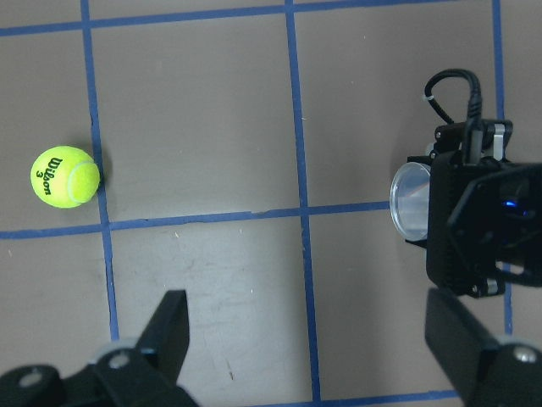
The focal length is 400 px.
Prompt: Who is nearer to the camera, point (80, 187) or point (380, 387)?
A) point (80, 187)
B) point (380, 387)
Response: A

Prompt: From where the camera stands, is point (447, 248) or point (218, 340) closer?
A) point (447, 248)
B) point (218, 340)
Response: A

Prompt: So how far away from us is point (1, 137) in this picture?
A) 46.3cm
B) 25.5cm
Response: A

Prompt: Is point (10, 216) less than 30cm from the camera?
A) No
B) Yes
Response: A

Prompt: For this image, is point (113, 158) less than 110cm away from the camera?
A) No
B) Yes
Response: B

